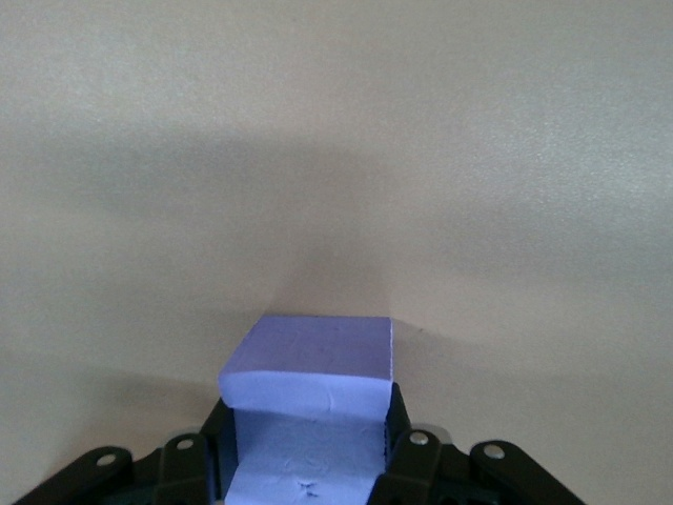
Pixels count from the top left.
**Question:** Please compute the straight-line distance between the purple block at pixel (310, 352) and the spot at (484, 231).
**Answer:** Approximately 8.7 centimetres.

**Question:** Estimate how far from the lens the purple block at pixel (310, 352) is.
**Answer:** Estimated at 14.6 centimetres.

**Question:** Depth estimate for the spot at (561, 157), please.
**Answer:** 16.0 centimetres or so.

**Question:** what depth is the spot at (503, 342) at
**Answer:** I'd say 17.9 centimetres.

